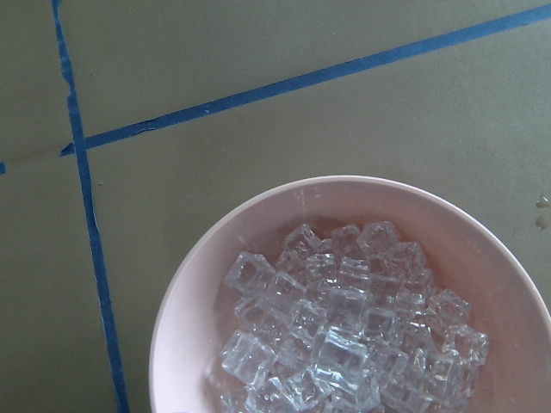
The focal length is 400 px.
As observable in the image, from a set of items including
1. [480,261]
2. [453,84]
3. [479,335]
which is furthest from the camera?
[453,84]

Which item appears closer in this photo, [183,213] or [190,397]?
[190,397]

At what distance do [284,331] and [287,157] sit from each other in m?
0.132

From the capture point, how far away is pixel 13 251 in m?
0.339

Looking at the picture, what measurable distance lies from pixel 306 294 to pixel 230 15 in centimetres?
23.4

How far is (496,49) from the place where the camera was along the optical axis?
29.7cm

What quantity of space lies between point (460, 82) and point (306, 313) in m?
0.206

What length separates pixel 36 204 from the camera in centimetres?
33.9

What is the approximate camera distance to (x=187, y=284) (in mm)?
223

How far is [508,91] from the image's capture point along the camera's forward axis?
0.293m

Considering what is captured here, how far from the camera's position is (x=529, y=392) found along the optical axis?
8.15 inches

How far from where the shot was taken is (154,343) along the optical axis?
0.211 meters

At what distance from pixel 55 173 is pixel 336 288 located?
25.5 cm

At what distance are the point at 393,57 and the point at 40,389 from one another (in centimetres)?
38.8

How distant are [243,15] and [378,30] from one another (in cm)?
11.0

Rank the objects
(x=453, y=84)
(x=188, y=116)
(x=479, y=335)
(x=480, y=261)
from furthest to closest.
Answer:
(x=188, y=116) → (x=453, y=84) → (x=479, y=335) → (x=480, y=261)

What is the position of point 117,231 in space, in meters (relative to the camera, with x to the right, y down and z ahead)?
(-0.131, 0.022, 0.327)

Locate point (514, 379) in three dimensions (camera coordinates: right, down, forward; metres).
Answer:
(0.131, 0.096, 0.218)

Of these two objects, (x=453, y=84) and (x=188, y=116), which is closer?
(x=453, y=84)

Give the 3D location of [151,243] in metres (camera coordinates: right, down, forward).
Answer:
(-0.101, 0.031, 0.322)

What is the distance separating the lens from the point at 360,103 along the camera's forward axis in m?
0.308

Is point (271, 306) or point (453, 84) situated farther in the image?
point (453, 84)

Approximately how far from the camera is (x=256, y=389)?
0.801 ft
